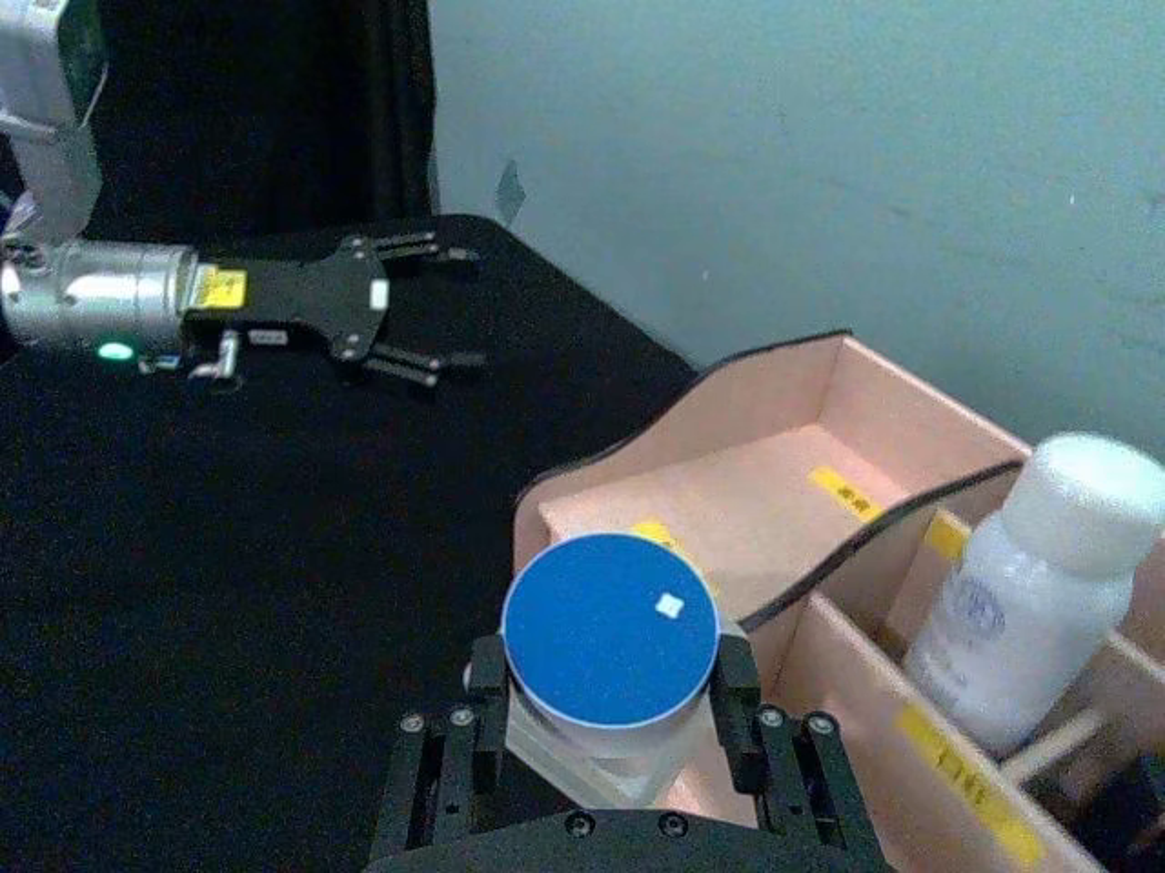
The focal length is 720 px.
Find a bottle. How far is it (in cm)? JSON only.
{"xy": [1038, 592], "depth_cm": 19.9}
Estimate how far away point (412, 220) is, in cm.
85.4
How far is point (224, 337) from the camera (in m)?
0.358
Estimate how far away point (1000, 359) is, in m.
0.386
